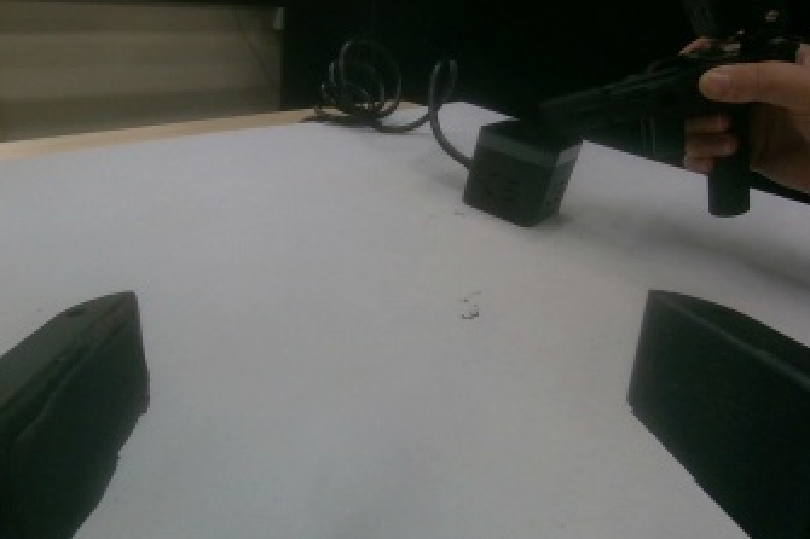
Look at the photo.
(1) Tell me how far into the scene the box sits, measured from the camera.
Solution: 355 mm, roughly.
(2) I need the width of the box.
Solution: 72 mm, roughly.
